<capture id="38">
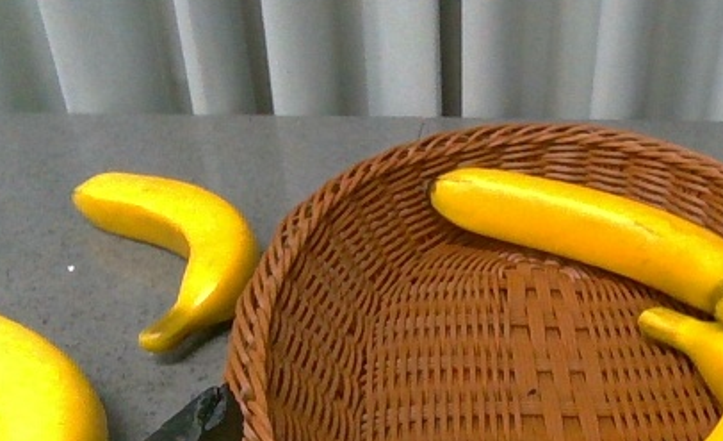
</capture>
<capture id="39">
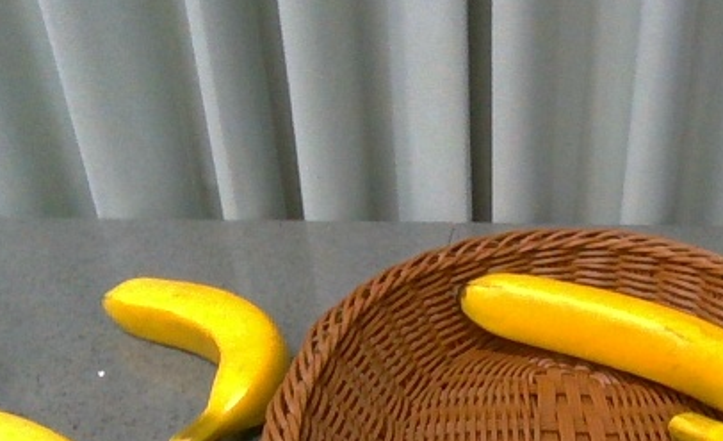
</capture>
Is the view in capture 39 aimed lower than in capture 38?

no

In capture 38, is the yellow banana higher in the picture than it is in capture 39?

yes

